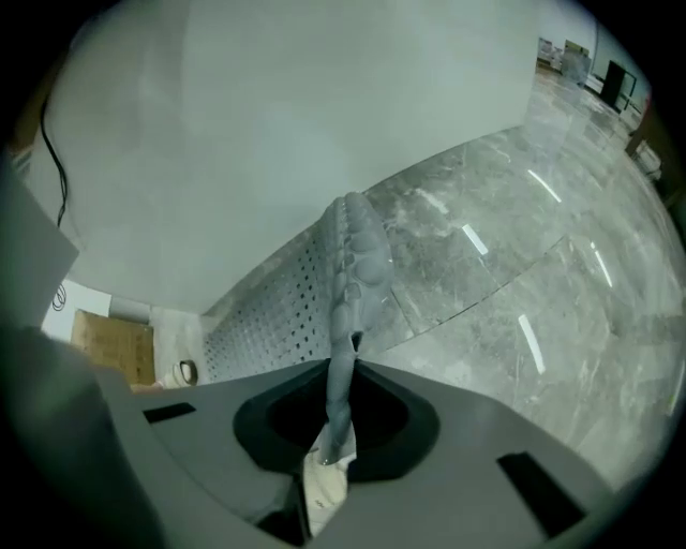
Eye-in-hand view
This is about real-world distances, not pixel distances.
The distance separating the spot at pixel column 476, row 349 and the spot at pixel column 381, row 344 is roughly sixteen centimetres.
The estimated depth of the spot at pixel column 325, row 173 from the camera is twenty-nine centimetres.
The spot at pixel column 481, row 288 has a depth from the camera of twenty-three centimetres.
Taking depth into account, the spot at pixel column 325, row 173 and the spot at pixel column 422, row 245 are twenty-four centimetres apart.
Measured from the camera, the farther of the spot at pixel column 476, row 221 and the spot at pixel column 476, row 349 is the spot at pixel column 476, row 221.
